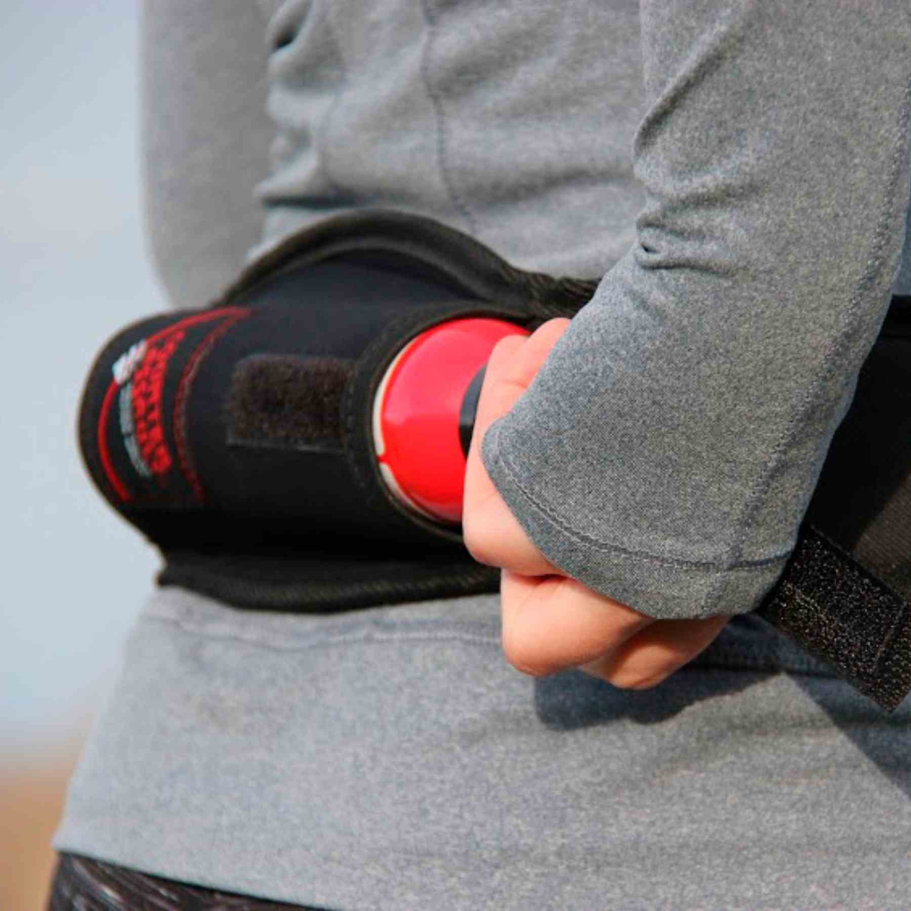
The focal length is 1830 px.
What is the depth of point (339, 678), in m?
0.553
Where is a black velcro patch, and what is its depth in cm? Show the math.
Location: (287, 402)
Endpoints: (225, 407), (341, 396)
Size in the image = √((341 - 225)² + (407 - 396)²) = 117 px
Physical size ≈ 3.6 cm
Depth = focal length × physical size / size in the image = 1830 × 3.6 / 117 = 56.3 cm
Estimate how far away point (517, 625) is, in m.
0.474
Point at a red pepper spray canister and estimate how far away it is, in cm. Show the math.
Location: (435, 414)
Endpoints: (409, 506), (460, 319)
Size in the image = √((460 - 409)² + (506 - 319)²) = 194 px
Physical size ≈ 5.6 cm
Depth = focal length × physical size / size in the image = 1830 × 5.6 / 194 = 52.8 cm
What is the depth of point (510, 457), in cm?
45.4
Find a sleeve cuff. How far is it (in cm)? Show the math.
Location: (620, 563)
Endpoints: (481, 459), (751, 610)
Size in the image = √((751 - 481)² + (610 - 459)²) = 309 px
Physical size ≈ 7.5 cm
Depth = focal length × physical size / size in the image = 1830 × 7.5 / 309 = 44.4 cm
